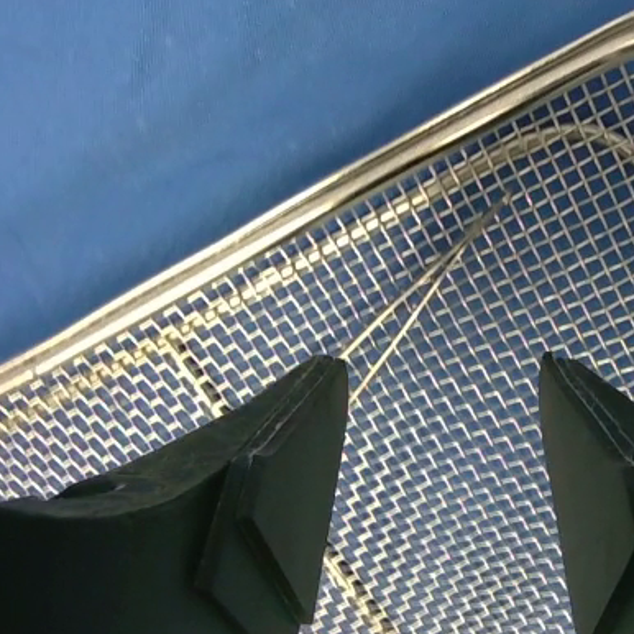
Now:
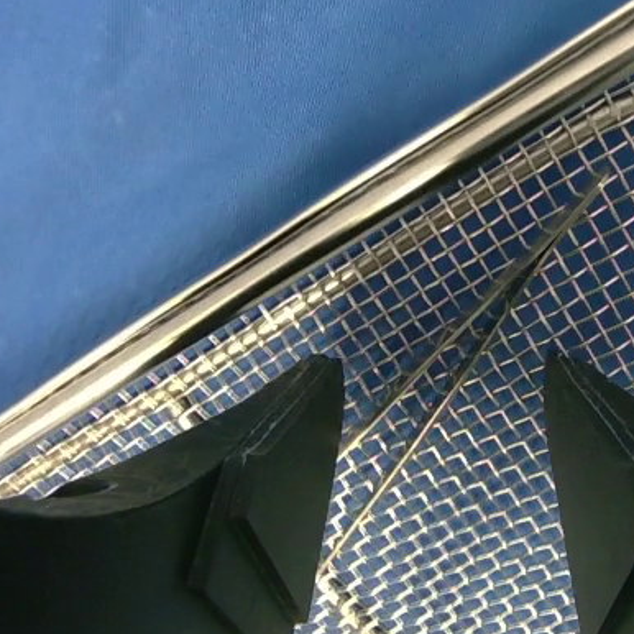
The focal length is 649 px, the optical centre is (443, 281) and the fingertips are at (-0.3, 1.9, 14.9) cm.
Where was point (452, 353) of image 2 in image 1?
[392, 323]
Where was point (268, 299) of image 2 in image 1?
[249, 270]
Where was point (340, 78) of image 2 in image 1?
[312, 103]
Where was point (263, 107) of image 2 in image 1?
[253, 121]
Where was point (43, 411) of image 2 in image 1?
[66, 346]
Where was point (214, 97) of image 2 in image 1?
[215, 112]
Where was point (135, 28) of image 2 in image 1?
[157, 55]
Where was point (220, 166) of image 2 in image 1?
[218, 164]
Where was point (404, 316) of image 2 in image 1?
[355, 291]
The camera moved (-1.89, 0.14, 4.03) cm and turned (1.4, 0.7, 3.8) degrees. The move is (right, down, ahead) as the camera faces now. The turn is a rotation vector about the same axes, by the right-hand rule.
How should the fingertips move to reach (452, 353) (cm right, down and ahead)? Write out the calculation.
Match in image 1: (392, 323)
Lens distortion: small
Corrected for the turn = (392, 323) rotated by (-1.4, -0.7, -3.8) degrees = (387, 343)
Parallax in x = 387 − 452 = -65 px
Pixels from centre = 387 − 443 = -56 px
Depth = (focal length × move right − pixels from centre × move ahead) / parallax = (649 × (-1.89) − (-56) × 4.03) / (-65) = (-1226.61 − (-225.68)) / (-65) = -1000.93 / (-65) = 15.4 cm
Right of the camera = (x − centre x) × depth / focal length = (452 − 443) × 15.4 / 649 = 0.2 cm
Down from the camera = (y − centre y) × depth / focal length = (353 − 281) × 15.4 / 649 = 1.7 cm
Offset = (right, down, depth) − fingertips = (0.2, 1.7, 15.4) − (-0.3, 1.9, 14.9) = (0.5, -0.2, 0.5) cm
Is that point where the fingertips would close? yes
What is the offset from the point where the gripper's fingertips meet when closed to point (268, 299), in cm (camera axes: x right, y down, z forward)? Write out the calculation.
Match in image 1: (249, 270)
Lens distortion: small
Corrected for the turn = (249, 270) rotated by (-1.4, -0.7, -3.8) degrees = (241, 299)
Parallax in x = 241 − 268 = -27 px
Pixels from centre = 241 − 443 = -202 px
Depth = (focal length × move right − pixels from centre × move ahead) / parallax = (649 × (-1.89) − (-202) × 4.03) / (-27) = (-1226.61 − (-814.06)) / (-27) = -412.55 / (-27) = 15.3 cm
Right of the camera = (x − centre x) × depth / focal length = (268 − 443) × 15.3 / 649 = -4.1 cm
Down from the camera = (y − centre y) × depth / focal length = (299 − 281) × 15.3 / 649 = 0.4 cm
Offset = (right, down, depth) − fingertips = (-4.1, 0.4, 15.3) − (-0.3, 1.9, 14.9) = (-3.8, -1.5, 0.4) cm
Is that point where the fingertips would close? maybe
